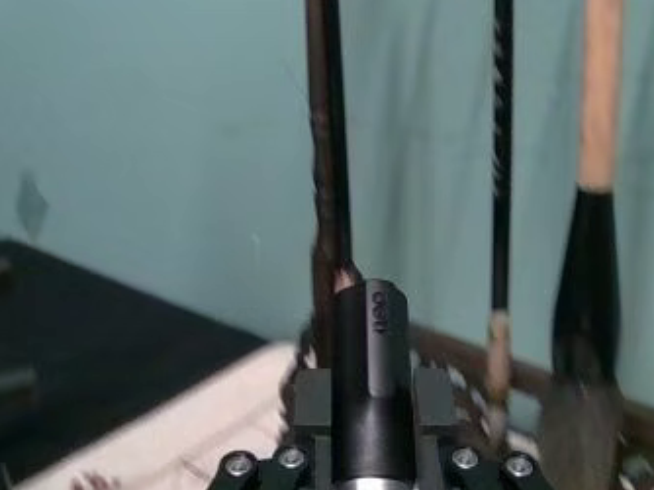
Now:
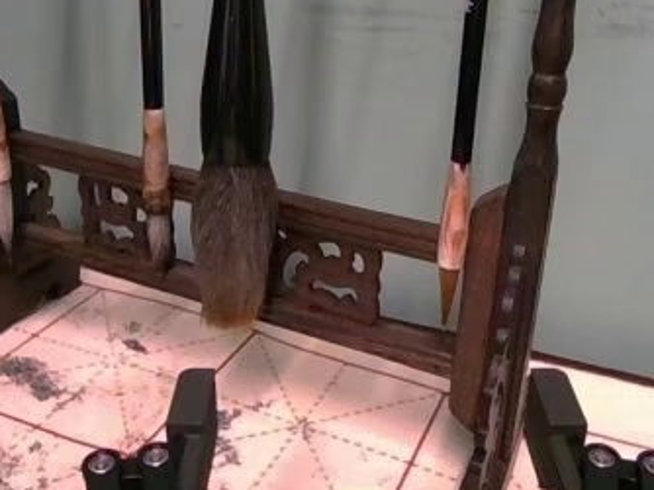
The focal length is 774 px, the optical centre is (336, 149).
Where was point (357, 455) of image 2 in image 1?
out of view
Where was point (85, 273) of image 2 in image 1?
hidden
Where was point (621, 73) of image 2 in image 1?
out of view
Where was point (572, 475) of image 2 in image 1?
on the gripper
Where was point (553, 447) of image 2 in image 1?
on the gripper
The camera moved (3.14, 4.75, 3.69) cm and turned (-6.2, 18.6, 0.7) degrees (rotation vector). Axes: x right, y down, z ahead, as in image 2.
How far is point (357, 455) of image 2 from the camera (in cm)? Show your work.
Match in image 1: out of view, so can't triangulate
Depth by eye ≈ 31.2 cm
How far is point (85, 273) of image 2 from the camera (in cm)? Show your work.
Match in image 1: hidden, so can't triangulate
Depth by eye ≈ 44.0 cm
